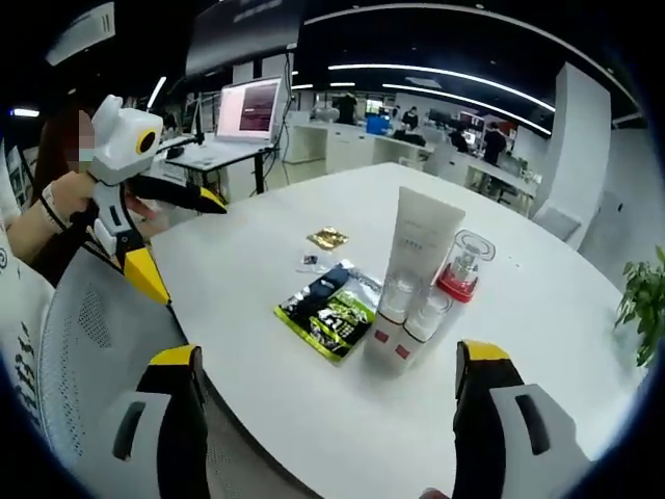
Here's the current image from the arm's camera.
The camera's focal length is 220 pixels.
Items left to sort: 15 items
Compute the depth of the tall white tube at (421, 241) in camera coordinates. The depth is 180 millimeters.
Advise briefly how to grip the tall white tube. Gently, without squeezing it hard
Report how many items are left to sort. 15 items
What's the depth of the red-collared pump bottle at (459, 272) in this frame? The camera is 164 millimeters from the red-collared pump bottle at (459, 272).
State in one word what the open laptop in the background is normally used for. Computing
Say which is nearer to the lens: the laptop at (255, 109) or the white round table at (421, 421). The white round table is nearer.
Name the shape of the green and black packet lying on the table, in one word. Rectangular
